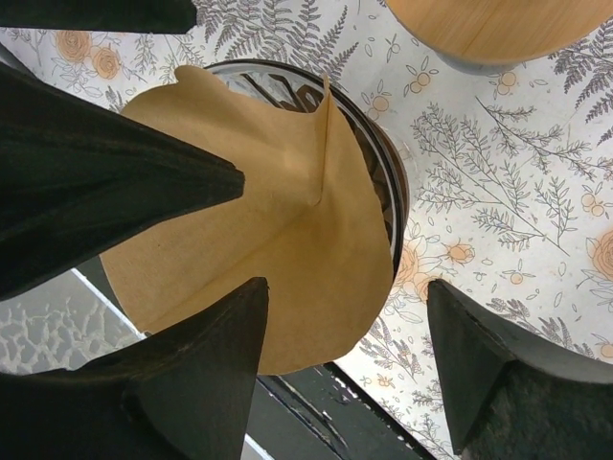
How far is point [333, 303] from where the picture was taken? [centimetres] Approx. 13.7 centimetres
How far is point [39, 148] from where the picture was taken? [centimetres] Approx. 9.2 centimetres
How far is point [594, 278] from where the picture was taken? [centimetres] Approx. 28.9 centimetres
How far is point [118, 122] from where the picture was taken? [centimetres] Approx. 10.2 centimetres
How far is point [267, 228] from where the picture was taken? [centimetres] Approx. 16.8 centimetres
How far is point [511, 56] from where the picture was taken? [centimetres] Approx. 16.1 centimetres
